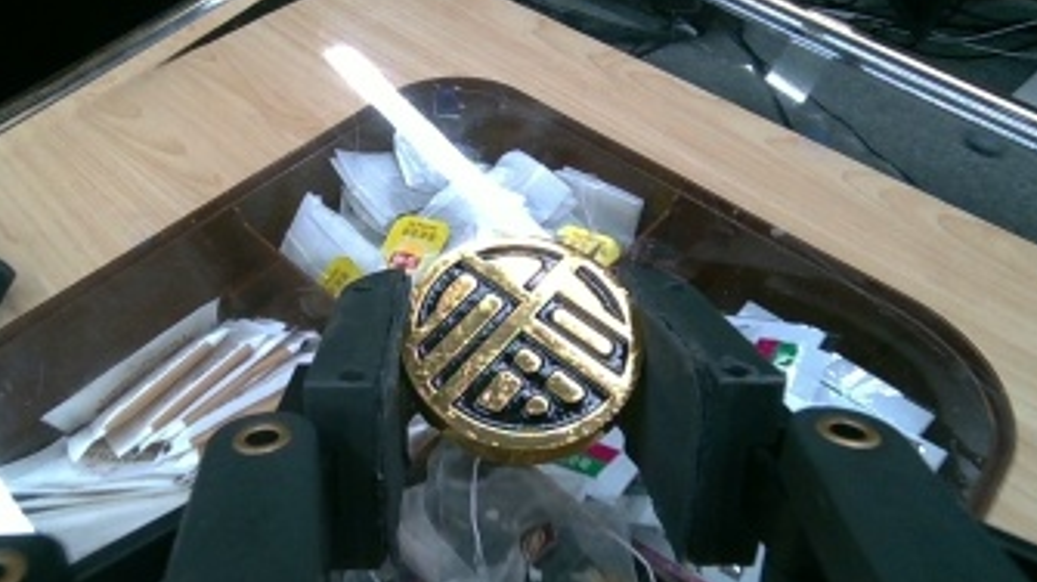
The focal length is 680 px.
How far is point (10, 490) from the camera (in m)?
0.208
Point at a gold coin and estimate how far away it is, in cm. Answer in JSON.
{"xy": [521, 342], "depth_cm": 9.1}
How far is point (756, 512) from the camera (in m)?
0.074
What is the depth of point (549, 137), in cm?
29.5
